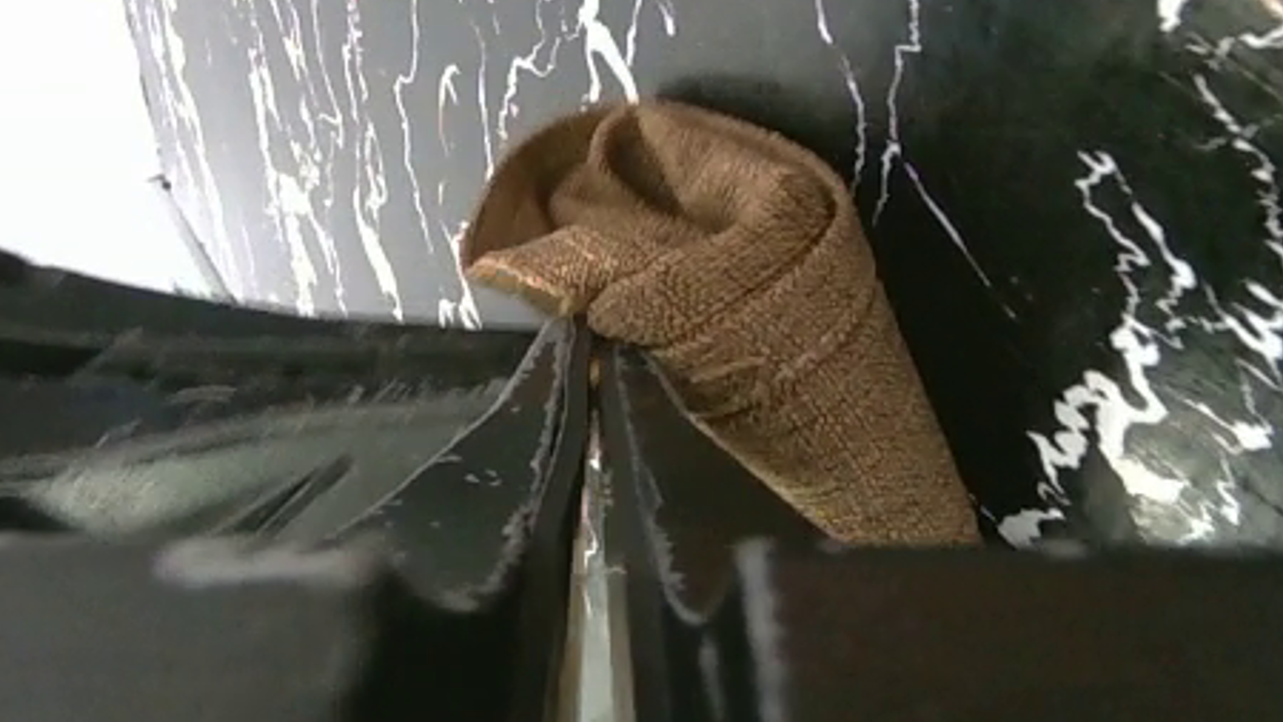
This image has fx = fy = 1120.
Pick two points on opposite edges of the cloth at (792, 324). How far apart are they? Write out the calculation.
Physical size ≈ 7.2 cm
Endpoints: (532, 137), (940, 430)
Size in pixels = √((940 − 532)² + (430 − 137)²) = 502 px
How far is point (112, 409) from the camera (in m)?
0.14
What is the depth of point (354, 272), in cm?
36.5
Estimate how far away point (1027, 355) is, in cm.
13.0
